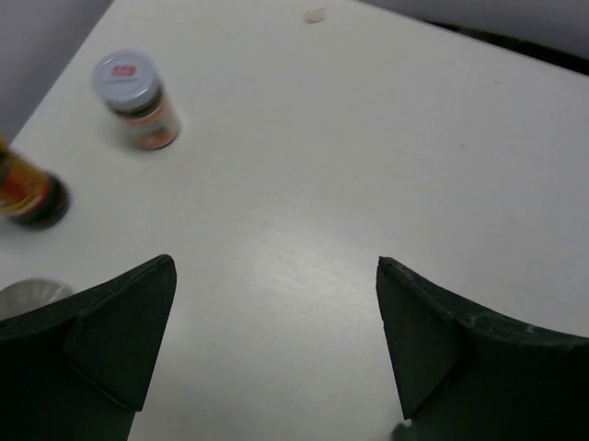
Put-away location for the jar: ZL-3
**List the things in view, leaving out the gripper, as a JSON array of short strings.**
["small jar with a pale lid", "amber and dark object at the left edge", "pale round object partly hidden by the gripper", "small pale scrap near the top"]

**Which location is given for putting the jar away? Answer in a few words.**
Location ZL-3

**ok so pixel (586, 215) and the pale-lidded jar seen at (136, 99), which one is further away from the camera in this shot**
pixel (586, 215)

**Can you tell if pixel (292, 27) is more than 30 in away from the camera?**
No

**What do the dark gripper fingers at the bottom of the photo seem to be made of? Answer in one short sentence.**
They seem to be made of black plastic or rubber.

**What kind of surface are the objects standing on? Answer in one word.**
Table

